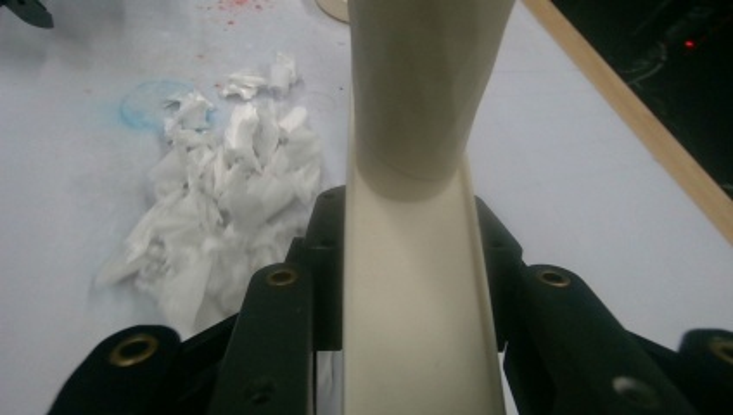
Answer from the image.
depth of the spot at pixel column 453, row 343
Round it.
That's 0.07 m.
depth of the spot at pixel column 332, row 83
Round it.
That's 0.27 m.
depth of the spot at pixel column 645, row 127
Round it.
That's 0.40 m.
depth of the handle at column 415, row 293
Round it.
That's 0.07 m.
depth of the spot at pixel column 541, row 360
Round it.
That's 0.06 m.
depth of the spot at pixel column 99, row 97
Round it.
That's 0.21 m.
